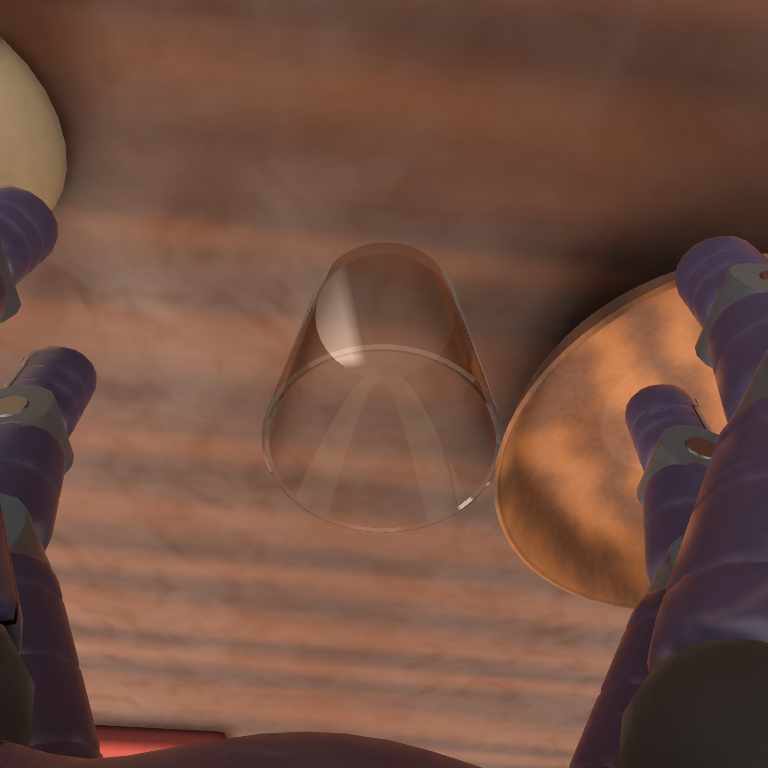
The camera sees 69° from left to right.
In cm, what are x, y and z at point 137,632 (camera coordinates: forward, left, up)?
(35.6, 15.8, -15.9)

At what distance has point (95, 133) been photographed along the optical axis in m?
0.195

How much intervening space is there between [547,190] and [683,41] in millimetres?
59

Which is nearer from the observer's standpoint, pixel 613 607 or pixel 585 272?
pixel 585 272

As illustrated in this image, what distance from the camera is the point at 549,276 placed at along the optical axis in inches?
8.74

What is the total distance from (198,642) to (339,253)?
0.282 meters

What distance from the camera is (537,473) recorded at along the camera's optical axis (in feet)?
0.854

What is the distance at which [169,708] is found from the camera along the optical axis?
40.8 centimetres

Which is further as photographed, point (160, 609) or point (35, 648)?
point (160, 609)

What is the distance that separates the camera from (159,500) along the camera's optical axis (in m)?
0.292

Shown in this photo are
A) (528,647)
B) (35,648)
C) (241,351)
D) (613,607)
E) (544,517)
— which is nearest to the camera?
(35,648)

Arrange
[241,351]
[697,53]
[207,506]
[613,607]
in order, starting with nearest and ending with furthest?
1. [697,53]
2. [241,351]
3. [207,506]
4. [613,607]

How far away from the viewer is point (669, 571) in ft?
0.348

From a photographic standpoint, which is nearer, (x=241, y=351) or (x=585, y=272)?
(x=585, y=272)

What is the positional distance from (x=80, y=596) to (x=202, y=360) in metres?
0.196

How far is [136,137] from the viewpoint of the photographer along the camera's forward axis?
0.641 ft

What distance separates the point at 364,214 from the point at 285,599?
0.238 m

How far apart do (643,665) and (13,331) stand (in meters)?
0.258

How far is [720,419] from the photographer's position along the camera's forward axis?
0.253 meters

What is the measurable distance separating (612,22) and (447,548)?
0.814ft

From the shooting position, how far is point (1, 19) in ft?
0.580

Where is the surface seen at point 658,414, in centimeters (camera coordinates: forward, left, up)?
(15.2, -7.5, -0.8)

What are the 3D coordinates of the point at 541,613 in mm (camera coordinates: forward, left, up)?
(341, -96, -141)
